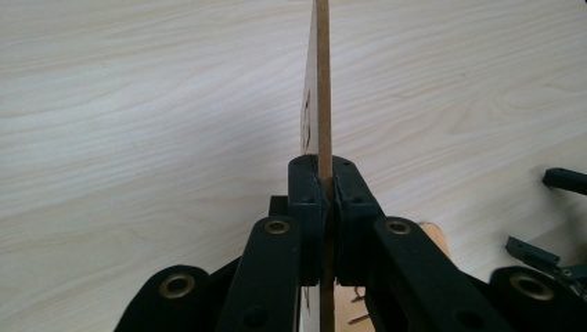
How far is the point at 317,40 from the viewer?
92 millimetres

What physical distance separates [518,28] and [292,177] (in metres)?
0.441

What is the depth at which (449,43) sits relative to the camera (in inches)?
13.64

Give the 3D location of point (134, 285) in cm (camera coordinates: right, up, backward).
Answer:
(-12.1, -9.3, -23.0)

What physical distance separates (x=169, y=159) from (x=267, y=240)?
8.18 inches

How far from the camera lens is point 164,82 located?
264mm

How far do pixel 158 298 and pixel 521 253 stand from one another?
1.141 feet

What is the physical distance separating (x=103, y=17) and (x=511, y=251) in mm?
447

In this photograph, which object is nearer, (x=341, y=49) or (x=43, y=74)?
(x=43, y=74)

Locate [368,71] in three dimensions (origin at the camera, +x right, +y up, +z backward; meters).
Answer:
(0.080, 0.098, -0.312)

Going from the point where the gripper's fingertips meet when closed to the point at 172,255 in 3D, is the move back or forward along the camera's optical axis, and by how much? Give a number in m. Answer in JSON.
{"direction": "forward", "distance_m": 0.126}

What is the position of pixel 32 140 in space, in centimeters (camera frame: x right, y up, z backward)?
(-20.3, 2.0, -23.3)

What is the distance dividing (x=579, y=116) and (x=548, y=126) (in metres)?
0.052

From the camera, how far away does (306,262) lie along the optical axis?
8.0 centimetres

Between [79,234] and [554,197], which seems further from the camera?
[554,197]

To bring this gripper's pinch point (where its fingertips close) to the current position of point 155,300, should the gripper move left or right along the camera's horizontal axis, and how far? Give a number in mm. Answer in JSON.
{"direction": "left", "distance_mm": 36}

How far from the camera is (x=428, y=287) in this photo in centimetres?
5.5

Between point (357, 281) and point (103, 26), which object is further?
point (103, 26)

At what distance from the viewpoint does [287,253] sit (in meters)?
0.065

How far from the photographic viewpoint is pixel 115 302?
22.5 cm

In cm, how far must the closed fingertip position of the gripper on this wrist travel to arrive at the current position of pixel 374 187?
18.7

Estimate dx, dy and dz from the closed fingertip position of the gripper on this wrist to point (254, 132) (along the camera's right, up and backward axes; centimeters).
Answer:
(-4.5, 3.7, -15.9)

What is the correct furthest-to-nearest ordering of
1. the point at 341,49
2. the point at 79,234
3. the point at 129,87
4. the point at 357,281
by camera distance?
the point at 341,49 → the point at 129,87 → the point at 79,234 → the point at 357,281

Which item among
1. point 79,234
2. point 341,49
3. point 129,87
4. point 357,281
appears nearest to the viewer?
point 357,281

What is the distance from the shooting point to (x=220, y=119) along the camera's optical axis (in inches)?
10.54

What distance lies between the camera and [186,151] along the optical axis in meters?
0.256

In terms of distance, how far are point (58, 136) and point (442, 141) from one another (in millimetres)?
353
